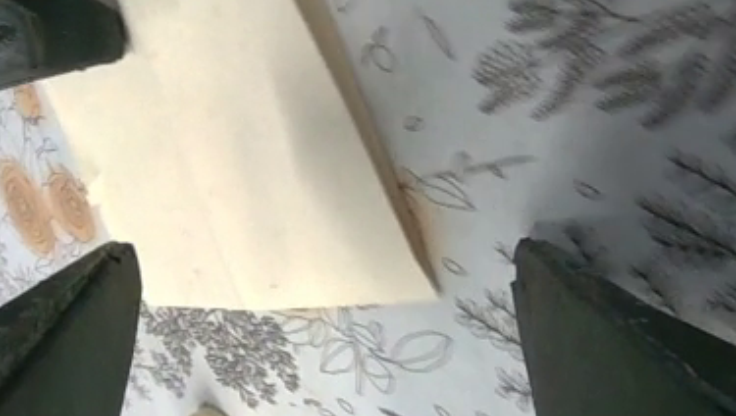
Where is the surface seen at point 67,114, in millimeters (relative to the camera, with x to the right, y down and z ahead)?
(-92, -28, 254)

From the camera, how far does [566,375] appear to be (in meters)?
0.12

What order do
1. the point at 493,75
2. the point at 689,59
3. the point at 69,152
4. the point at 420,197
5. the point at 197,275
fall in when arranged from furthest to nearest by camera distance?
the point at 69,152
the point at 197,275
the point at 420,197
the point at 493,75
the point at 689,59

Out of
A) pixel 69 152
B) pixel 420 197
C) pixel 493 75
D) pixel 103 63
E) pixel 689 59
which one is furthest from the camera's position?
pixel 69 152

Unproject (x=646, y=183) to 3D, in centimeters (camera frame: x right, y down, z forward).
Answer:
(4.3, -0.4, 13.2)

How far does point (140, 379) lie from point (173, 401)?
0.02 m

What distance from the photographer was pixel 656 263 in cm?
13.7

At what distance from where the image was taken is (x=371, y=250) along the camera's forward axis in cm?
18.3

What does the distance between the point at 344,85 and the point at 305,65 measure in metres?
0.01

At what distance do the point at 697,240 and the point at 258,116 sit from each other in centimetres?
9.9

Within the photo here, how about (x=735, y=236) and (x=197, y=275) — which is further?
(x=197, y=275)

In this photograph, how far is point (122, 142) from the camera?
23.9cm

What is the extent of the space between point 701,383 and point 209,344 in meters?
0.19

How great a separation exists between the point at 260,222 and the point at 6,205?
0.17 metres

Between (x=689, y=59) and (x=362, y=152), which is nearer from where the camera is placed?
(x=689, y=59)

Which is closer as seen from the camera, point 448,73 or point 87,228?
point 448,73

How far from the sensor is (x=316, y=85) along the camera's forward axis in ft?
0.57

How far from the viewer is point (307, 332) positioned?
21.6 centimetres

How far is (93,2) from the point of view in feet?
0.69

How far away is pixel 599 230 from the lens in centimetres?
14.2

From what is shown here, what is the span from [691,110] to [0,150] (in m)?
0.26

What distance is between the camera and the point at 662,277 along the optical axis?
0.451 feet

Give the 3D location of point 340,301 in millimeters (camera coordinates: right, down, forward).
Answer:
(-7, 21, 199)
